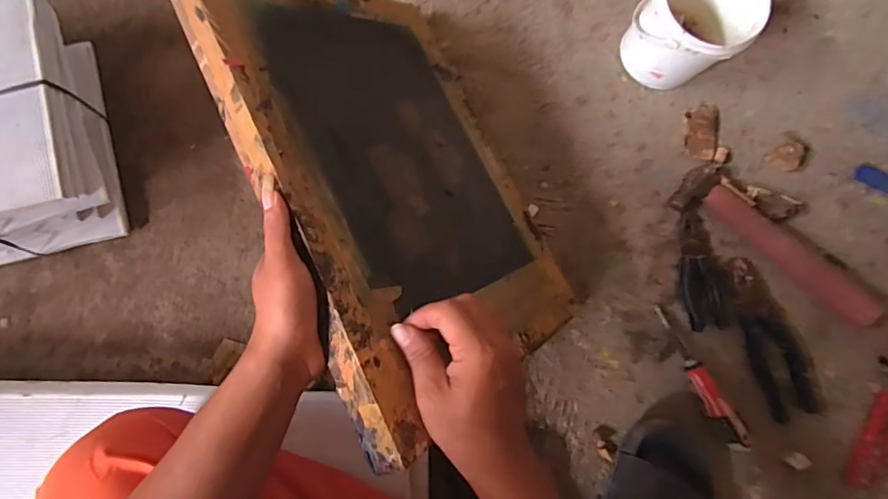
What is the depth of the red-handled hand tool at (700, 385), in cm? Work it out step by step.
Edge pixels: (655, 312), (749, 449)
Real size across the line of sight ~ 20.2 cm
Size in pixels = sqrt((749 - 655)**2 + (449 - 312)**2) = 166 px
Focal length ~ 510 px
Distance from the camera = focal length * real size / size in pixels = 510 * 20.2 / 166 = 62.1 cm
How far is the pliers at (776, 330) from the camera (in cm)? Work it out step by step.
Edge pixels: (734, 257), (805, 412)
Real size across the line of sight ~ 20.9 cm
Size in pixels = sqrt((805 - 734)**2 + (412 - 257)**2) = 170 px
Distance from the camera = focal length * real size / size in pixels = 510 * 20.9 / 170 = 62.7 cm
